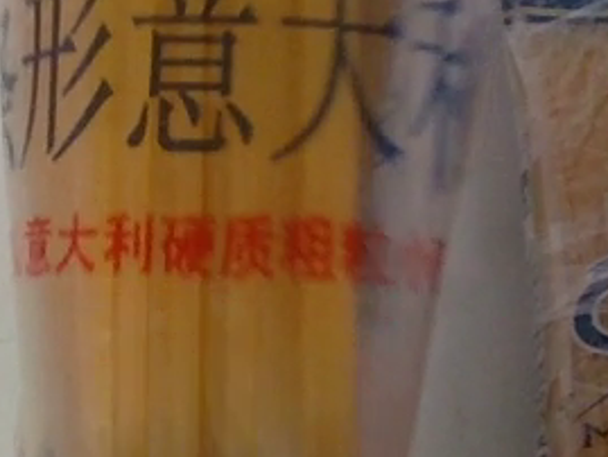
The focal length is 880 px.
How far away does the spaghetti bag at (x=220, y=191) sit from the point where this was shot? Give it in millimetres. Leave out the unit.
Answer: 57
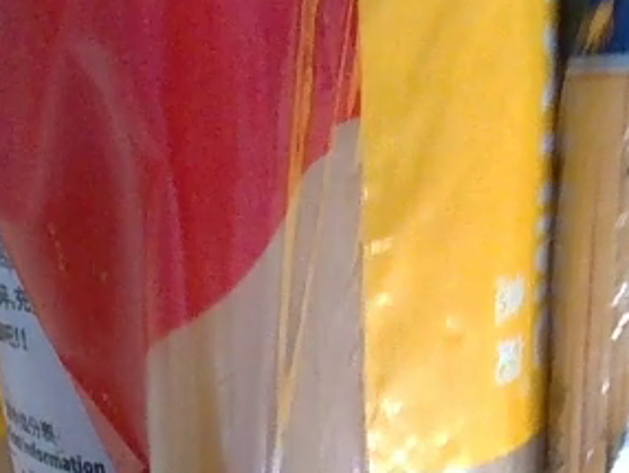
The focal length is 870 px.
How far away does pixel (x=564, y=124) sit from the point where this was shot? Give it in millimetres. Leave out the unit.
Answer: 174
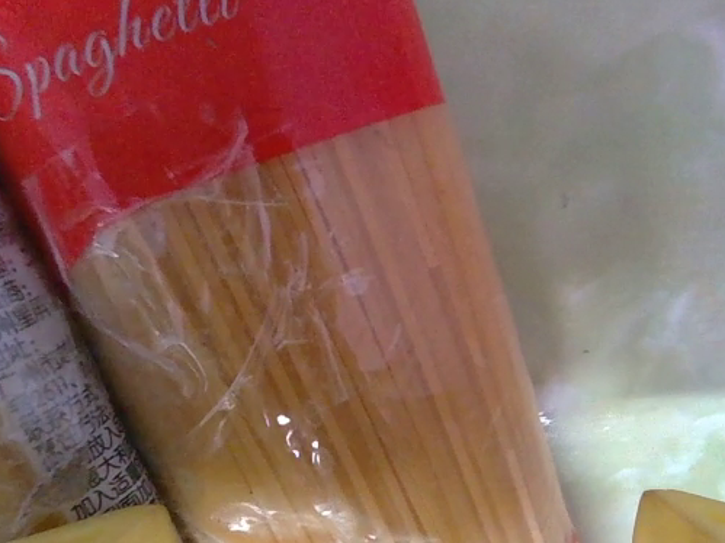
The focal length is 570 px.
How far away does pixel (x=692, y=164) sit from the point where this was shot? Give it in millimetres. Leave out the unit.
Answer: 99
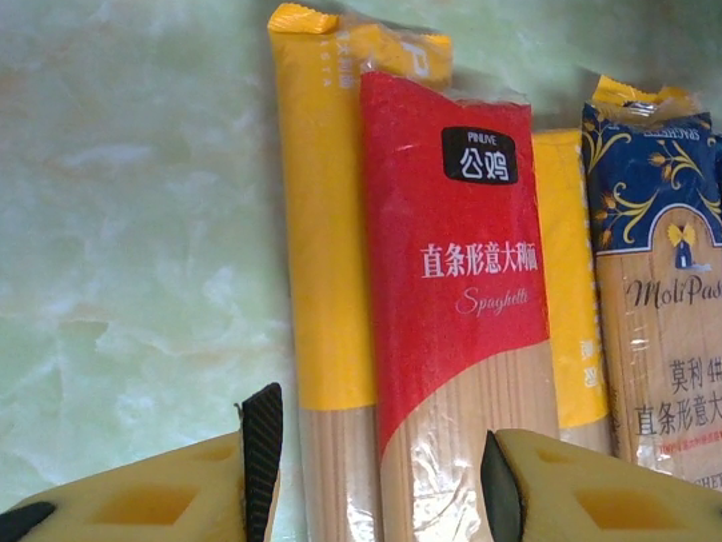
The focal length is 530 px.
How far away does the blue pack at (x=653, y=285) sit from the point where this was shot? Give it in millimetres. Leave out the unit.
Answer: 233
